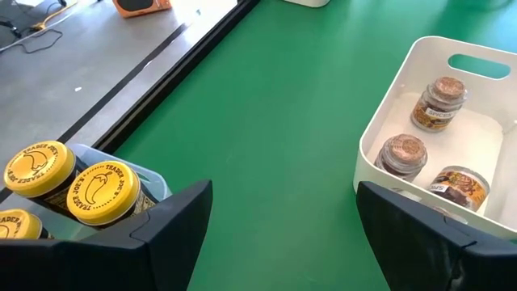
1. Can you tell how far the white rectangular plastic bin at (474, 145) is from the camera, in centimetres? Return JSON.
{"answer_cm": 30.0}
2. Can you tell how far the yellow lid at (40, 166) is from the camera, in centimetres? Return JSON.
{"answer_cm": 21.2}
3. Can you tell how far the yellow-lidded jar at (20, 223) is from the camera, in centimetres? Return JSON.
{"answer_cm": 18.9}
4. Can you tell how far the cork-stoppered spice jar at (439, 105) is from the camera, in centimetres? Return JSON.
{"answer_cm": 28.3}
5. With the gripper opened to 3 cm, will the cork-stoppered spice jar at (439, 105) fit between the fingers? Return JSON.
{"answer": false}
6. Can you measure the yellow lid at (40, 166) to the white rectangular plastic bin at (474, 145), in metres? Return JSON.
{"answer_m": 0.437}
